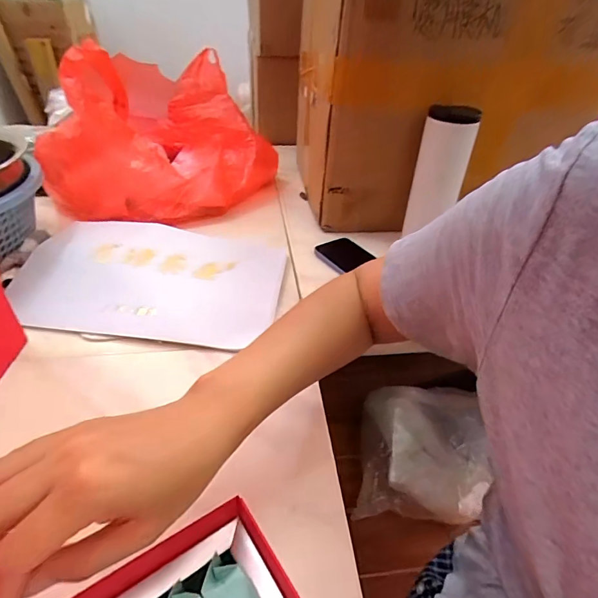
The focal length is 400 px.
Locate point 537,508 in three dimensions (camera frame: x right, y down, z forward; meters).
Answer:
(0.131, 0.114, 0.219)

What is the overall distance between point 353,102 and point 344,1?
0.396ft

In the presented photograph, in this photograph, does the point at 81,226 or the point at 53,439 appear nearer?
the point at 53,439

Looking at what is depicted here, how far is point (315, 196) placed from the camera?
79.0cm

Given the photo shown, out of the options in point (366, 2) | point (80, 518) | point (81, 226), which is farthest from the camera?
point (81, 226)

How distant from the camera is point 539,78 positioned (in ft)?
1.882

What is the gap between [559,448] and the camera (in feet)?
0.669

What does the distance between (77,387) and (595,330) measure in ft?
1.522

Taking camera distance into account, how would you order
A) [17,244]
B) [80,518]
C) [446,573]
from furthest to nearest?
[17,244] → [446,573] → [80,518]

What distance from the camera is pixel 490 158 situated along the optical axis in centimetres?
63.1

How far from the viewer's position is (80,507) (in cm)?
18.2

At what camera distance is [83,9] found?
215.3cm

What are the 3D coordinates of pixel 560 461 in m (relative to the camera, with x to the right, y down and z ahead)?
(0.133, 0.083, 0.204)

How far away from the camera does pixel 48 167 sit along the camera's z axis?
669 millimetres

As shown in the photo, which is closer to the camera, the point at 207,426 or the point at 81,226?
the point at 207,426

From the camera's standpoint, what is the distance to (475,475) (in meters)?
0.987

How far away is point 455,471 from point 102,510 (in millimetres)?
1015

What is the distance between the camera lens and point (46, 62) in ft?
6.948

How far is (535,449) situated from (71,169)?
2.352ft

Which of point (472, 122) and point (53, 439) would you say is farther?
point (472, 122)

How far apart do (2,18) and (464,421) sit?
9.151ft

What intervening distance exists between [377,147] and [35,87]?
92.68 inches

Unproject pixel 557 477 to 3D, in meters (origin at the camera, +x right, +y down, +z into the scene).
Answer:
(0.134, 0.093, 0.207)
